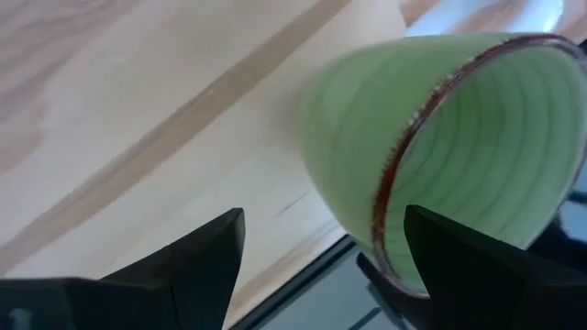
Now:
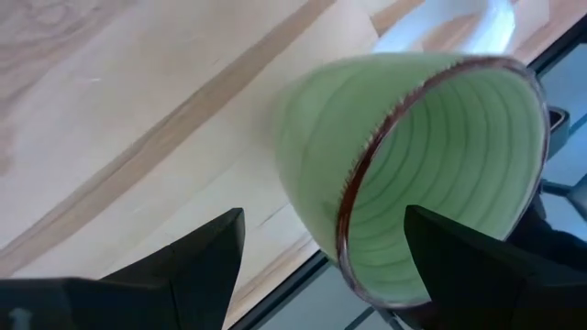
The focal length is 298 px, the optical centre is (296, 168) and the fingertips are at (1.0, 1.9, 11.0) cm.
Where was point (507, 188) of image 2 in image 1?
[542, 184]
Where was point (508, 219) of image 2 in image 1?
[538, 219]
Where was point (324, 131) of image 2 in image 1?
[360, 114]
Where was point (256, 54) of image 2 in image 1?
[280, 41]
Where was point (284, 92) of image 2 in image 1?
[312, 78]
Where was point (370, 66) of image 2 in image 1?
[408, 47]
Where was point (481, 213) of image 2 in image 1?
[511, 211]
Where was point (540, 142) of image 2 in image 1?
[584, 133]
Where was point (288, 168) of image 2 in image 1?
[318, 155]
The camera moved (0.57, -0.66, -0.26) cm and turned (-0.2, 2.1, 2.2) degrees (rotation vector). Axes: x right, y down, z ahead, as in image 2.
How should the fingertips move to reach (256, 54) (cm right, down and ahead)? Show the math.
Match in image 1: (280, 41)
Lens distortion: small
Without the rotation = (280, 41) rotated by (0.2, -2.1, -2.2) degrees = (264, 40)
Shift in y = 40 - 54 = -14 px
Pixels from centre = 40 - 168 = -128 px
Depth = (focal length * move down - pixels from centre * move ahead) / shift = (298 * (-0.66) - (-128) * (-0.26)) / (-14) = (-196.68 - 33.28) / (-14) = -229.96 / (-14) = 16.4 cm
Right of the camera = (x - centre x) * depth / focal length = (256 - 296) * 16.4 / 298 = -2.2 cm
Down from the camera = (y - centre y) * depth / focal length = (54 - 168) * 16.4 / 298 = -6.3 cm
Offset = (right, down, depth) - fingertips = (-2.2, -6.3, 16.4) - (1.0, 1.9, 11.0) = (-3.2, -8.2, 5.4) cm
Between the fingers? no
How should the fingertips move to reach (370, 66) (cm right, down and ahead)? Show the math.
Match in image 1: (408, 47)
Lens distortion: small
Without the rotation = (408, 47) rotated by (0.2, -2.1, -2.2) degrees = (391, 43)
Shift in y = 43 - 66 = -23 px
Pixels from centre = 43 - 168 = -125 px
Depth = (focal length * move down - pixels from centre * move ahead) / shift = (298 * (-0.66) - (-125) * (-0.26)) / (-23) = (-196.68 - 32.5) / (-23) = -229.18 / (-23) = 10.0 cm
Right of the camera = (x - centre x) * depth / focal length = (370 - 296) * 10.0 / 298 = 2.5 cm
Down from the camera = (y - centre y) * depth / focal length = (66 - 168) * 10.0 / 298 = -3.4 cm
Offset = (right, down, depth) - fingertips = (2.5, -3.4, 10.0) - (1.0, 1.9, 11.0) = (1.5, -5.3, -1.0) cm
Between the fingers? no
